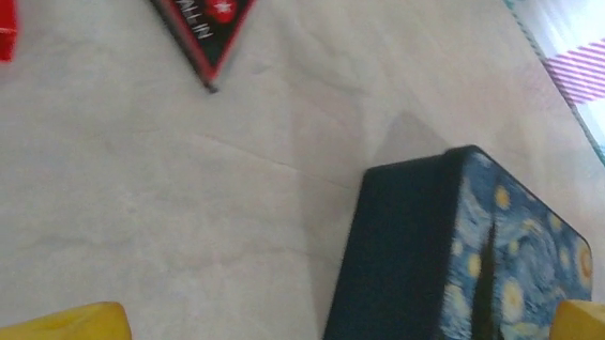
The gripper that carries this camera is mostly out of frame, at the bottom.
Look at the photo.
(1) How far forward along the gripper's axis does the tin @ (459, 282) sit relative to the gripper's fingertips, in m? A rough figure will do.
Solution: 0.08 meters
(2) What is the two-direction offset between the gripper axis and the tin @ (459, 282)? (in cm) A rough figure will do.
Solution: Right 6 centimeters, down 6 centimeters
